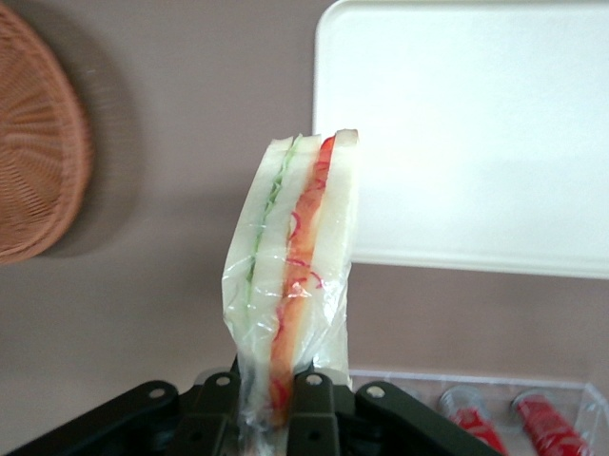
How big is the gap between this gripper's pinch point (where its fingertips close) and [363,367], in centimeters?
34.0

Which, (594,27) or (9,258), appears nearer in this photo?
(594,27)

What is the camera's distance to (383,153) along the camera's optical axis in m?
0.390

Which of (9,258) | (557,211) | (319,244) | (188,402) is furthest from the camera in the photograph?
(9,258)

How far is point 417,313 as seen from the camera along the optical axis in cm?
44.0

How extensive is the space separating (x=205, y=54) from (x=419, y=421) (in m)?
0.398

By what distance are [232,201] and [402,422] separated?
361 millimetres

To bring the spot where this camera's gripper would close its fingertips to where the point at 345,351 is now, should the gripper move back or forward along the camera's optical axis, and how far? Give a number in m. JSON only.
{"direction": "back", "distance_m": 0.018}

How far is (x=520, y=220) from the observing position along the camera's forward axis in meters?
0.393

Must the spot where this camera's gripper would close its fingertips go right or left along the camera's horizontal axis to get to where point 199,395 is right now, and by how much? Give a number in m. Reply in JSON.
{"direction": "left", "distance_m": 0.020}

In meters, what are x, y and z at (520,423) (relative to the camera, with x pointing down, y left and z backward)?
(0.236, -0.265, -0.454)

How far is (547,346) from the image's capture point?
0.431 meters

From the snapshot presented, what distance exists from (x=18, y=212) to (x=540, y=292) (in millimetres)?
627

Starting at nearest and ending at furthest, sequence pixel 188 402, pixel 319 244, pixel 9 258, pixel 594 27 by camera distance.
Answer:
pixel 188 402, pixel 319 244, pixel 594 27, pixel 9 258

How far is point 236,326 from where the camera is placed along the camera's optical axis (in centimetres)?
12.8

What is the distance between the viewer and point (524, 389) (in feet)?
1.472

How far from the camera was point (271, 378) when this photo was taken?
0.118 meters

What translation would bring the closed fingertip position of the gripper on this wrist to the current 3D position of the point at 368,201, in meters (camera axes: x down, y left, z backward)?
(-0.087, -0.080, -0.243)

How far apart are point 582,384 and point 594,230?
0.193 metres

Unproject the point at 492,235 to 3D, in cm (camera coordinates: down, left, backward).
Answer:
(0.2, -20.2, -40.1)

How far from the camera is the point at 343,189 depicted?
6.45 inches

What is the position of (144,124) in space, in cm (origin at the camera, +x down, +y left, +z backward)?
(-12.2, 18.3, -41.3)

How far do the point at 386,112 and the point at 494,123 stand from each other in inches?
4.24

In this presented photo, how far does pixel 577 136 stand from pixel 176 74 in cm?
41.5

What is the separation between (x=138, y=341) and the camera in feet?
1.647

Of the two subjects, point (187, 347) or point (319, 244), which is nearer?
point (319, 244)

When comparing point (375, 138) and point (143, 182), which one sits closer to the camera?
point (375, 138)
